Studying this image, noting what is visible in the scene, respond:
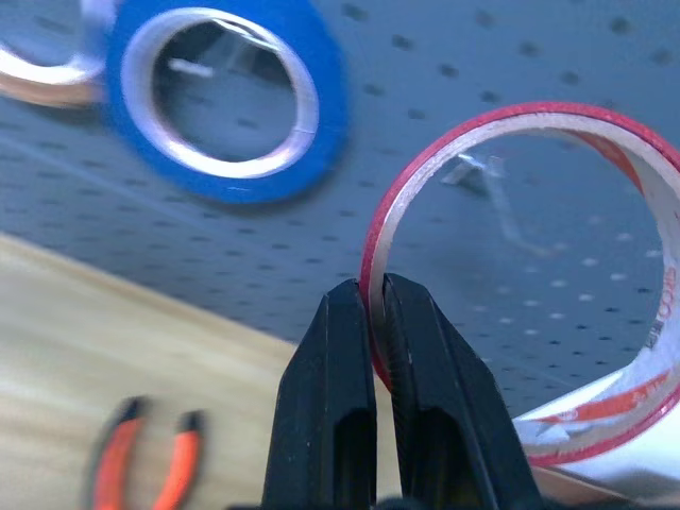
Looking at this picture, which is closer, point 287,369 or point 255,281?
point 287,369

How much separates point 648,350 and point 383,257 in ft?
0.245

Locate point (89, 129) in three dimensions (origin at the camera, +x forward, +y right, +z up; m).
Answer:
(0.224, -0.132, 0.068)

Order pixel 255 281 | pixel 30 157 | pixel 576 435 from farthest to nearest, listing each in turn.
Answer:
1. pixel 255 281
2. pixel 30 157
3. pixel 576 435

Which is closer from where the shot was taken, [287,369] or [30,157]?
[287,369]

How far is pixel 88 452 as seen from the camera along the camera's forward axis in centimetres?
24.8

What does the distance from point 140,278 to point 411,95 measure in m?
0.242

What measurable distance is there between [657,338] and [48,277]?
349 millimetres

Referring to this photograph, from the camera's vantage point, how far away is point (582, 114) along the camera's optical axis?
86mm

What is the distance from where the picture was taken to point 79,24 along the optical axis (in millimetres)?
183

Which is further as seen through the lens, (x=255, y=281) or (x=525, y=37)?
(x=255, y=281)

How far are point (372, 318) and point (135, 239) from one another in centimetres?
24.9

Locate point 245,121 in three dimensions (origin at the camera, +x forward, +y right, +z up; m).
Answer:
(0.207, -0.044, 0.066)

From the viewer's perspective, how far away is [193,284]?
1.048ft

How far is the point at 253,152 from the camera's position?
0.220m

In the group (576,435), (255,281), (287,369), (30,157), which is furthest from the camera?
(255,281)

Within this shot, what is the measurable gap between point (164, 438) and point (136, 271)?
0.122 meters

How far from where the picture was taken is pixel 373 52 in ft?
0.599

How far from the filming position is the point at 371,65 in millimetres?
186

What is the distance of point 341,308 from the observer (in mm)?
81

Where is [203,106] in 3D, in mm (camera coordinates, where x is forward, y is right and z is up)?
(202, -64, 72)

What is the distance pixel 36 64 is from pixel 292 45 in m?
0.127

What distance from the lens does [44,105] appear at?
0.210 metres
